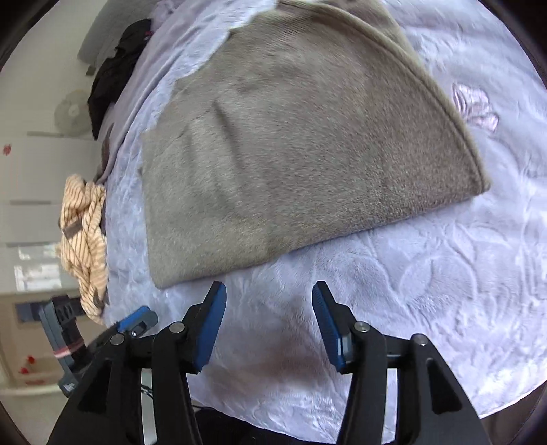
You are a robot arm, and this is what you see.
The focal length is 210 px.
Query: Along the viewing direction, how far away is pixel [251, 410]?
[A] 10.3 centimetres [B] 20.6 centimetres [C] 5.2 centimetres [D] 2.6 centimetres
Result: [B] 20.6 centimetres
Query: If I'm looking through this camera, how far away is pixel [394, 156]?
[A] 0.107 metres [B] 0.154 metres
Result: [A] 0.107 metres
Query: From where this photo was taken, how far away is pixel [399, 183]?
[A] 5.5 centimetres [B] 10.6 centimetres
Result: [B] 10.6 centimetres
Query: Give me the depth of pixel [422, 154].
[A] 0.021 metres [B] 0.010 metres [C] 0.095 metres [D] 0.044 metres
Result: [C] 0.095 metres
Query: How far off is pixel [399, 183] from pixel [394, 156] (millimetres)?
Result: 18 millimetres
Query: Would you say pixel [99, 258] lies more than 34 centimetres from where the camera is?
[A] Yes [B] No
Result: [A] Yes
